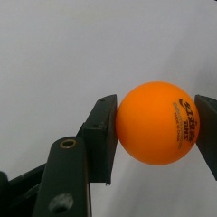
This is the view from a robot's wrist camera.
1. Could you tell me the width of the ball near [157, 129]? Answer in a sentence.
I'd say 3.7 cm.
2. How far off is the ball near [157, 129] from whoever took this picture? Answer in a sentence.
It's about 7.8 cm away.
